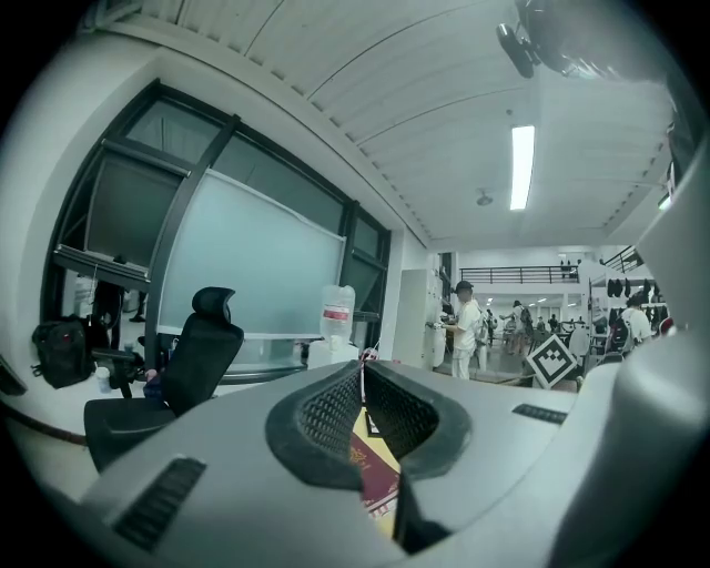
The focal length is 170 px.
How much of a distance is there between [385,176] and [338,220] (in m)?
0.833

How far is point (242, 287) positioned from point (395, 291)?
1972 mm

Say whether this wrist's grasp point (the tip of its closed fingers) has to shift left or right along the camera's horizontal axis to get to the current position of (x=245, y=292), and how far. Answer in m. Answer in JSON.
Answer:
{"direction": "left", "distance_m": 0.912}

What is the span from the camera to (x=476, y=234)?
9.174 ft

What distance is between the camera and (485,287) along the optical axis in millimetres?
6668

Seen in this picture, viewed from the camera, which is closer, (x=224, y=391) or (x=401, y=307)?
(x=224, y=391)

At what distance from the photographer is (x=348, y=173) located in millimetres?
1658

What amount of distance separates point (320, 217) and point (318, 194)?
0.293m

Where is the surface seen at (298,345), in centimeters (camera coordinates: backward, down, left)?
(-185.0, 74.4, 67.5)

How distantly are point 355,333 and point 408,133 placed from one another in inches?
106.50

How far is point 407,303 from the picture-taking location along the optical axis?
231.3cm

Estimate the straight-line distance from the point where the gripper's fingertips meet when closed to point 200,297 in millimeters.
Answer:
1044

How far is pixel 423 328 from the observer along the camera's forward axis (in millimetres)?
2086

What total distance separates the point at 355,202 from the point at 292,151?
1.004m

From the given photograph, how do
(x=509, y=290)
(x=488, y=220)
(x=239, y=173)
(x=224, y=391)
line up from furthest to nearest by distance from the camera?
(x=509, y=290) → (x=488, y=220) → (x=239, y=173) → (x=224, y=391)

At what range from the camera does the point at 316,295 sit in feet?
5.813

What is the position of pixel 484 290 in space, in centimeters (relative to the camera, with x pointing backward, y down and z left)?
(-668.1, 35.6, -589.9)

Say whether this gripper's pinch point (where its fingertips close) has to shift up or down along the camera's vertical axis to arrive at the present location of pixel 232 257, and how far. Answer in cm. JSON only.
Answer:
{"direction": "up", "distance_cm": 24.7}

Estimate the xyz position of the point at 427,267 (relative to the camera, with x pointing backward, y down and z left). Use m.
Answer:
(-3.467, -0.315, -1.538)

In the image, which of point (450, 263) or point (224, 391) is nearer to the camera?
point (224, 391)

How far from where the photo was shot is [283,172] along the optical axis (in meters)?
1.482

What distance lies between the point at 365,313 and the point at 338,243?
1.004m

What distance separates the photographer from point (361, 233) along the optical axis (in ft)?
8.020

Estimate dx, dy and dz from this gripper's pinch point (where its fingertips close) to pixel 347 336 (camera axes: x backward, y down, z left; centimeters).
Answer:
(-115.6, 36.8, 7.5)

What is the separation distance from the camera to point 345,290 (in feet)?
4.209

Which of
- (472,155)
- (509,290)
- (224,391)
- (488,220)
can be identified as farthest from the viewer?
(509,290)

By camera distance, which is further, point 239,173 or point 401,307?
point 401,307
